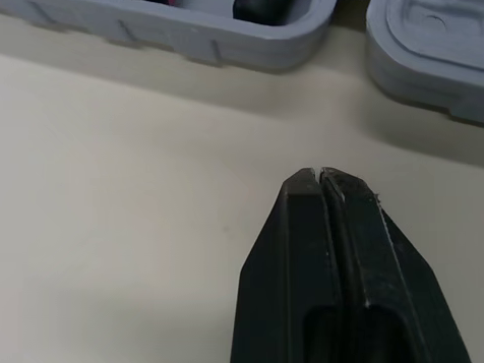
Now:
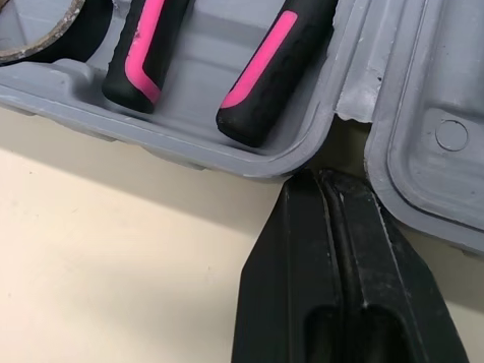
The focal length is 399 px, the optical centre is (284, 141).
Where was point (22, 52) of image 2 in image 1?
moved
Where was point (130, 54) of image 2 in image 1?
moved
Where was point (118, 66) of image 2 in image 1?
moved
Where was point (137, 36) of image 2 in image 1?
moved
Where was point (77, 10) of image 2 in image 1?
moved
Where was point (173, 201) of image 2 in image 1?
out of view
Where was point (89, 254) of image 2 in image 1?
out of view
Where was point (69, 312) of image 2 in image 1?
out of view
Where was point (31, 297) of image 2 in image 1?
out of view
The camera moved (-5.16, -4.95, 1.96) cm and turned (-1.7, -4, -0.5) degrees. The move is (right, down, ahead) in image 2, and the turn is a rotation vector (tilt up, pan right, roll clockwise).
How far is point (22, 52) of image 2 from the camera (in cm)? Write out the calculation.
Match in image 1: it moved, so can't triangulate
Estimated depth: about 9.6 cm
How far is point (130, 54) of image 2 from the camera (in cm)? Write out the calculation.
Match in image 1: it moved, so can't triangulate
Estimated depth: about 9.2 cm
